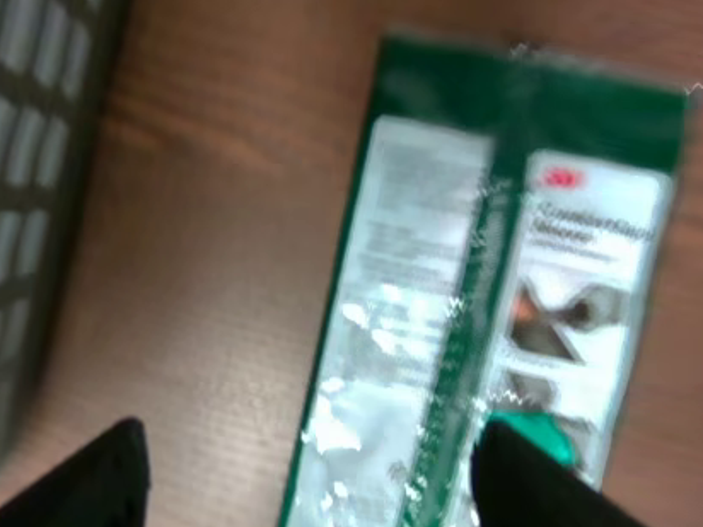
[INFO] depth at the point at (412, 318): 24.9 cm
[INFO] the point at (495, 150) depth value: 24.6 cm
[INFO] the point at (335, 454) depth estimate: 25.4 cm
[INFO] measured depth of the point at (591, 428): 25.3 cm
